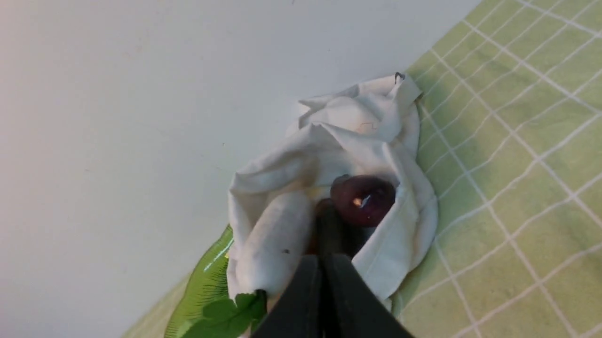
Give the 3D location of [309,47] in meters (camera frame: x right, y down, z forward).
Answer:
(0.011, -0.154, 0.516)

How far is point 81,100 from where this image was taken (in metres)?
0.530

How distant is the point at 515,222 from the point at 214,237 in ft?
1.602

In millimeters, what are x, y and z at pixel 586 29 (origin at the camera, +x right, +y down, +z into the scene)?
(262, -133, 390)

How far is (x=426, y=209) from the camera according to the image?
357mm

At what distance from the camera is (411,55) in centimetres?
53.9

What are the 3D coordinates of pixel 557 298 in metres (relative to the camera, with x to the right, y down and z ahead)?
(0.163, 0.079, 0.271)

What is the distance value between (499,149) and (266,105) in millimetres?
292

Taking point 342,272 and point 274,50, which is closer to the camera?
point 342,272

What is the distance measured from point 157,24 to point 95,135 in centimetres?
17.8

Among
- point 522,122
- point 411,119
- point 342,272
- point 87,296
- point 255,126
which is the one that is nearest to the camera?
point 342,272

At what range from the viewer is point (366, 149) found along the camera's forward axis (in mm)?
400

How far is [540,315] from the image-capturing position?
273 mm

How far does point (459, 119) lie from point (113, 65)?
1.308ft

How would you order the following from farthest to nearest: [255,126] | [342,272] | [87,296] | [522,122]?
[87,296], [255,126], [522,122], [342,272]

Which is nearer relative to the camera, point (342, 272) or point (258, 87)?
point (342, 272)

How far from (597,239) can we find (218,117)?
16.96 inches

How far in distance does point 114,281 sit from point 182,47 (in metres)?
0.452

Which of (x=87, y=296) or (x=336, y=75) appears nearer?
(x=336, y=75)

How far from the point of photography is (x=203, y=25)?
1.598 feet

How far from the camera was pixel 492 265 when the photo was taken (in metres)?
0.320

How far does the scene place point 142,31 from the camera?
1.594ft

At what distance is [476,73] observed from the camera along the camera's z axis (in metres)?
0.472
